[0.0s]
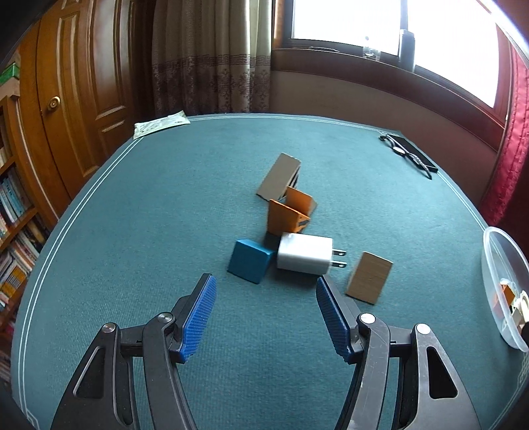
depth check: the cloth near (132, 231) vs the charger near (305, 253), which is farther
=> the cloth
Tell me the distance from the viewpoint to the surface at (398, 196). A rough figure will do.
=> 25cm
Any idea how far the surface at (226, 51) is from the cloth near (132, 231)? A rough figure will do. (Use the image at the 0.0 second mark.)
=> 85cm
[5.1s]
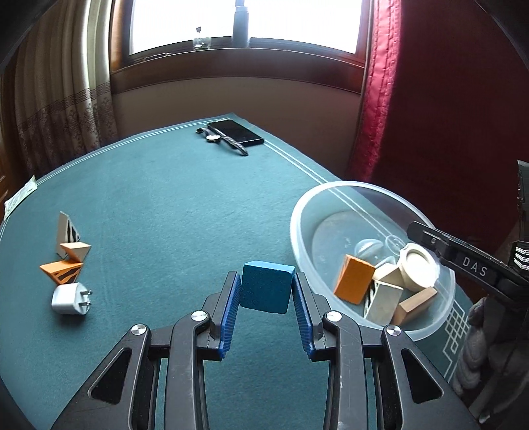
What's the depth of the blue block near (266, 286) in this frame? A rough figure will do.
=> 11cm
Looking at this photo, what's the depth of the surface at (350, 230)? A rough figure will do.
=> 25cm
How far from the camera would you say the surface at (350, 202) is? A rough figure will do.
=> 29cm
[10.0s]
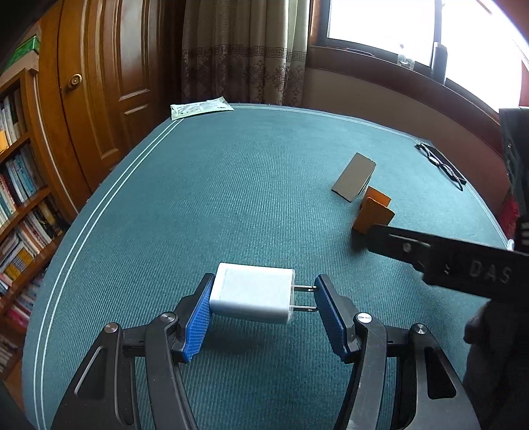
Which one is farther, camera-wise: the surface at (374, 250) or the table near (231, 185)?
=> the table near (231, 185)
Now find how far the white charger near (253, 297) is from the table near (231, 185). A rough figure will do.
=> 15cm
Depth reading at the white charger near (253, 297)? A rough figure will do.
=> 10cm
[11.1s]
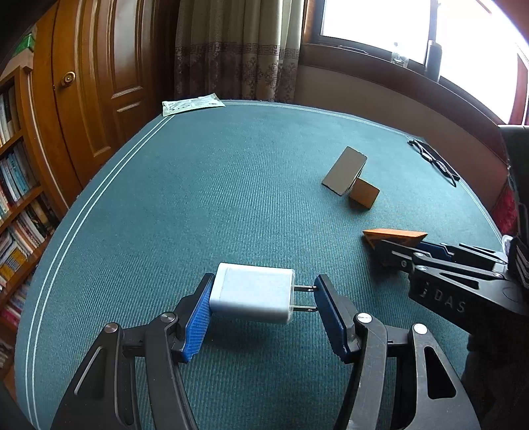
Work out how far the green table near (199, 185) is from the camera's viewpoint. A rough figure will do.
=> 21cm
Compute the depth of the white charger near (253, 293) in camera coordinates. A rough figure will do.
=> 10cm
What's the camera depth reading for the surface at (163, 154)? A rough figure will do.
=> 25cm
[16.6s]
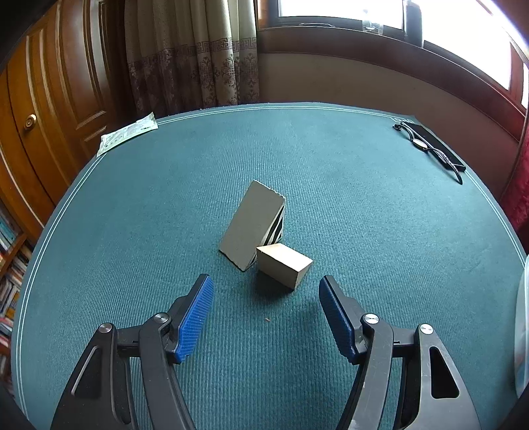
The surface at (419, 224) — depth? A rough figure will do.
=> 16cm
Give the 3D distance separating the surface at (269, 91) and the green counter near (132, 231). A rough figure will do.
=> 76cm
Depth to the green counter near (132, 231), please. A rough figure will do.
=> 17cm
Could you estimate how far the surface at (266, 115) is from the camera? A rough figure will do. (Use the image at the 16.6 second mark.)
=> 33cm
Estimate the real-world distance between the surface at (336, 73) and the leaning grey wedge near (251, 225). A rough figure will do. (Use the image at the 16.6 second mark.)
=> 67cm
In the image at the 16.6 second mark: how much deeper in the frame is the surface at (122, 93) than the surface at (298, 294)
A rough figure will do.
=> 56cm
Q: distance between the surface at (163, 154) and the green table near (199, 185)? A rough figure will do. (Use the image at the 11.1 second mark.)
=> 10cm
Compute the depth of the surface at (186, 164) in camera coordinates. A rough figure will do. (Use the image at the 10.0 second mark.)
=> 25cm
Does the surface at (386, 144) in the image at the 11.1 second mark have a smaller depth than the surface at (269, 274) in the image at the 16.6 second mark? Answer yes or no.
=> no
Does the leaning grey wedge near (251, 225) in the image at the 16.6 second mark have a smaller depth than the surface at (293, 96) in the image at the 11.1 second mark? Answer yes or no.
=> yes
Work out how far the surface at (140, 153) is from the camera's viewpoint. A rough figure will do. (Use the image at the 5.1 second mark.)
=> 36cm
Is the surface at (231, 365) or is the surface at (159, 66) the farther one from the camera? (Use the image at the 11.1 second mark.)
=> the surface at (159, 66)
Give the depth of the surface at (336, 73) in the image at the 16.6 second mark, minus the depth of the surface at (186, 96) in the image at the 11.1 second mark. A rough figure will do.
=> -29cm
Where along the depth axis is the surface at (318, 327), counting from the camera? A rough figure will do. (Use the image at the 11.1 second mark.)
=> 12cm
